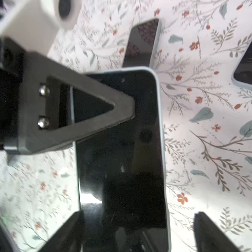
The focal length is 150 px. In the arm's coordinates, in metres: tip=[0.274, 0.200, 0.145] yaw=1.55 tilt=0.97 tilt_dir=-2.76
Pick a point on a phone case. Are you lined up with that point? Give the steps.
Phone case: at (161, 123)
Spot straight below the gripper: (160, 216)
Offset right in the image ≈ 0.013 m
Offset up in the image ≈ 0.066 m
Image right, in the arm's axes = (cos(yaw), sin(yaw)) = (cos(1.55), sin(1.55)) = (0.021, 1.000)
Image up, in the arm's axes = (-sin(yaw), cos(yaw)) = (-1.000, 0.021)
Move = offset right × image right + offset up × image up = 0.013 × (0.021, 1.000) + 0.066 × (-1.000, 0.021) = (-0.066, 0.014) m
Target = tip + move = (0.274, 0.200) + (-0.066, 0.014) = (0.208, 0.214) m
Distance to move = √((-0.066)² + 0.014²) = 0.067 m
Lined up (within 0.02 m)? 0.067 ≥ 0.02, so no
